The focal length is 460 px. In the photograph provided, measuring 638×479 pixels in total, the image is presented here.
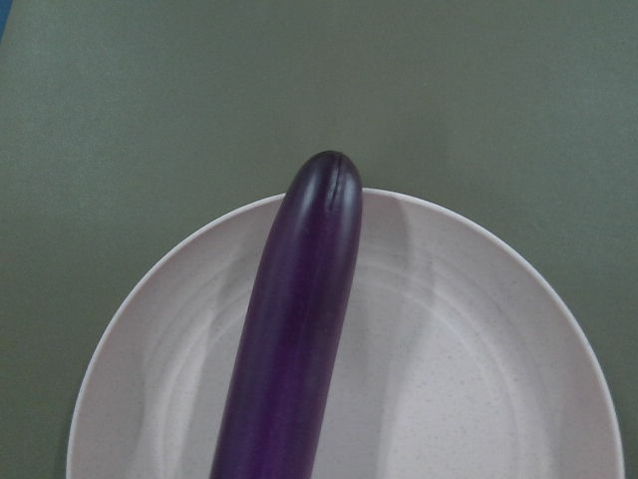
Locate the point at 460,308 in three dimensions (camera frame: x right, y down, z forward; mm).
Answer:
(66, 31, 218)

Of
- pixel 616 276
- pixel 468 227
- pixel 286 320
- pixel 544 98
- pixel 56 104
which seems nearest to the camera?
pixel 286 320

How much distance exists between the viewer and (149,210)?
252 mm

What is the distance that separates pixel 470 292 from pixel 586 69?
0.473 ft

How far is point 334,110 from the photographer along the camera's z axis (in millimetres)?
257

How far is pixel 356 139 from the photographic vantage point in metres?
0.252

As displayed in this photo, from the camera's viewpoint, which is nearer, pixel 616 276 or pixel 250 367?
pixel 250 367

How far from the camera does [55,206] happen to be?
0.257 metres

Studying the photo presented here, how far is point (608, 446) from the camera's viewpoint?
182 mm

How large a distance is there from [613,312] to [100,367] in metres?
0.238

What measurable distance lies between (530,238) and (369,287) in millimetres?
86

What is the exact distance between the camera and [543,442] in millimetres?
198

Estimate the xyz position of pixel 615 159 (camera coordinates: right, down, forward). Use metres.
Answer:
(0.153, -0.043, 0.238)

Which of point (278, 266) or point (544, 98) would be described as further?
point (544, 98)

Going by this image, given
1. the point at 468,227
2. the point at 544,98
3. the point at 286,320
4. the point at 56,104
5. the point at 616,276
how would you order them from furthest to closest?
the point at 56,104, the point at 544,98, the point at 616,276, the point at 468,227, the point at 286,320

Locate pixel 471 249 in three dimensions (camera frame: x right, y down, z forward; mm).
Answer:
(68, 3, 208)

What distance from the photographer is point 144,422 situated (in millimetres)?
216

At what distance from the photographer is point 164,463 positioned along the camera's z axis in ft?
0.700

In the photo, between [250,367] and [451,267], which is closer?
[250,367]

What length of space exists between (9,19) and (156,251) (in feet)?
0.611

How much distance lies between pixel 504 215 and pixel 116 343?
0.645 feet

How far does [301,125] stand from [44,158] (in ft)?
0.487

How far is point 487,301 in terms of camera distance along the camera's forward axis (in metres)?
0.213
